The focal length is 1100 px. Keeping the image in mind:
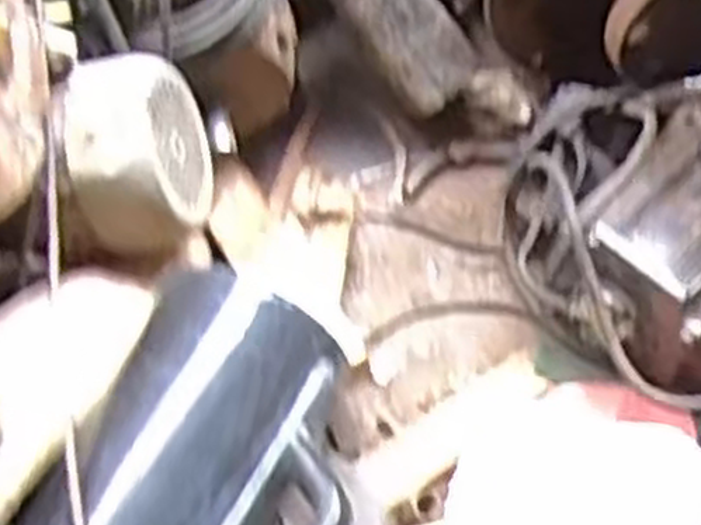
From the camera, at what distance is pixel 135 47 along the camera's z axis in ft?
2.844

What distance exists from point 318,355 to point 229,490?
10.7 centimetres

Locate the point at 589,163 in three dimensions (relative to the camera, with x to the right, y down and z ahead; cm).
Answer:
(20.0, -8.3, 93.7)

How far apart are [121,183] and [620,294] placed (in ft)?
1.260

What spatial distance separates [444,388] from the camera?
3.010ft

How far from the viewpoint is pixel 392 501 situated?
31.65 inches

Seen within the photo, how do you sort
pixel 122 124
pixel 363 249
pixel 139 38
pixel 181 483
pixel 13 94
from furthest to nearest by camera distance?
pixel 363 249
pixel 139 38
pixel 122 124
pixel 13 94
pixel 181 483

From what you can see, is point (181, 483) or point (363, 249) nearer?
point (181, 483)

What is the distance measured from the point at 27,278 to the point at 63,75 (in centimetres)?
15.7

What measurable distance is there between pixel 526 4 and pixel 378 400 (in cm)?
36.1

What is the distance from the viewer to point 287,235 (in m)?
0.950

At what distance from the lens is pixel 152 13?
0.884 meters

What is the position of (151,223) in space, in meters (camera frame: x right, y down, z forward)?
(-0.148, -0.029, 0.815)

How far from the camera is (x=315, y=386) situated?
0.711 meters

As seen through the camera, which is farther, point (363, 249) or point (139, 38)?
point (363, 249)

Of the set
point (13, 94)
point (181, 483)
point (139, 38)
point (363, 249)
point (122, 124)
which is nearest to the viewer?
point (181, 483)

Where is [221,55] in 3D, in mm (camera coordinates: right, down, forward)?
(-105, -168, 901)

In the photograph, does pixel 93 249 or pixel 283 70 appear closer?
pixel 93 249

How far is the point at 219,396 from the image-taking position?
26.79 inches

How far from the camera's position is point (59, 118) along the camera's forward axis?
0.790m

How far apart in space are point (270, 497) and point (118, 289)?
21.1 cm

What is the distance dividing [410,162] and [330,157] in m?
0.074

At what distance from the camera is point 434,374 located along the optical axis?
92.5 centimetres
